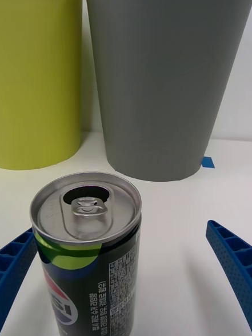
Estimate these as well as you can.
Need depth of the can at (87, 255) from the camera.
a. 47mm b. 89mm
b
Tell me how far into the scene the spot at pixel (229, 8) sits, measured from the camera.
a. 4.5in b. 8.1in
b
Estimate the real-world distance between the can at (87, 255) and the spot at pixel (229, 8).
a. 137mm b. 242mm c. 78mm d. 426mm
b
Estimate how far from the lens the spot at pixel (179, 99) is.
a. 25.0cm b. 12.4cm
a
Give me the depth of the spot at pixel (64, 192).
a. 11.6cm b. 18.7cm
a
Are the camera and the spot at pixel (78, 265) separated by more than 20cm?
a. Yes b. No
b
